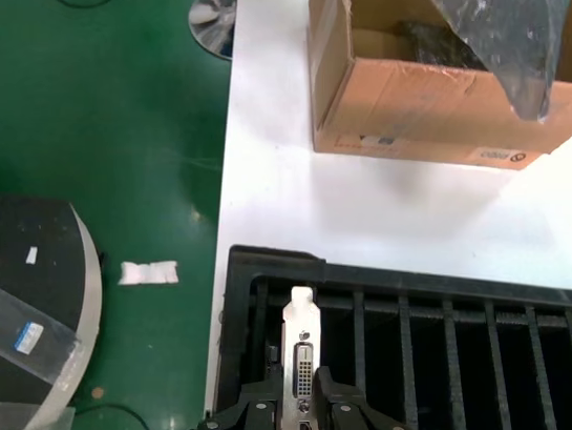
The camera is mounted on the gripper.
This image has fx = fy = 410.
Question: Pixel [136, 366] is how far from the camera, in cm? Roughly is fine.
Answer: 101 centimeters

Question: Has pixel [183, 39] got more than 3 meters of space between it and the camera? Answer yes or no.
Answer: no

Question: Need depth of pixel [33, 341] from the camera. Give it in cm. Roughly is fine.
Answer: 77 centimeters

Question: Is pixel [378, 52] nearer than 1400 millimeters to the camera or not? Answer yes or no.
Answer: yes

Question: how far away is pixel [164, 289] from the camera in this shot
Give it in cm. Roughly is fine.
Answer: 110 centimeters

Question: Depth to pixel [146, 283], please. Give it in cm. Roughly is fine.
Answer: 110 centimeters

